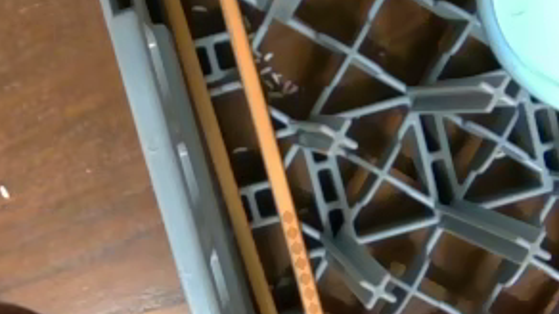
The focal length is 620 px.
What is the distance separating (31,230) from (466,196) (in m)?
0.20

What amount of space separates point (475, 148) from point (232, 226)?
11.6 centimetres

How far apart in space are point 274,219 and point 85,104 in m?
0.10

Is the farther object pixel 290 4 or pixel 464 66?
pixel 464 66

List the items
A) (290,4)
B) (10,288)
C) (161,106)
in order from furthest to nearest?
(10,288)
(290,4)
(161,106)

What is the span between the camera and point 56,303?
0.941 feet

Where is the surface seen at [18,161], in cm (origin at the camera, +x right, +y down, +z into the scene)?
(-12.2, 0.2, 28.1)

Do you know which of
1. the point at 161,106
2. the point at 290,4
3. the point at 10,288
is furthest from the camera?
the point at 10,288

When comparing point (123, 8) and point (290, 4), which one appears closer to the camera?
point (123, 8)

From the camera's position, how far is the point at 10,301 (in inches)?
11.21

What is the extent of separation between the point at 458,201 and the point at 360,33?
87 mm

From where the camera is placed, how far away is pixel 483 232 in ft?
0.87

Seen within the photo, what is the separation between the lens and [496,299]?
30.0 cm

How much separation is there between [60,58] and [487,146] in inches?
7.76

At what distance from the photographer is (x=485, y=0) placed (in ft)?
0.75

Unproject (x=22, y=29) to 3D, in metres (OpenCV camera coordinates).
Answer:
(-0.118, -0.058, 0.277)

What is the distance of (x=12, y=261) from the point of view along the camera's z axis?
28.4cm

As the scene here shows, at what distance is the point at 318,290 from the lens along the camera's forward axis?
0.29 meters

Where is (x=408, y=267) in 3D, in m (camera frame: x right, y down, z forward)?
(0.058, 0.050, 0.285)

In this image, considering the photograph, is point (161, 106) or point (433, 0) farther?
point (433, 0)

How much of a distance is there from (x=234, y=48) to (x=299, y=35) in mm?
39

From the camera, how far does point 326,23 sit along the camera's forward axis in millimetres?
288

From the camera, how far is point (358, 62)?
27.5 cm
